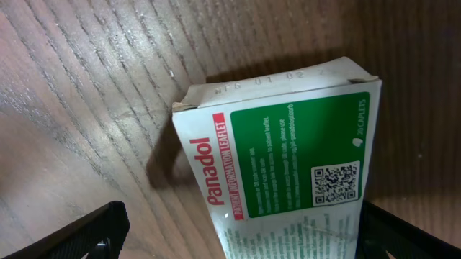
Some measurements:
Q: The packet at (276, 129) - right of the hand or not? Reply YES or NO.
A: YES
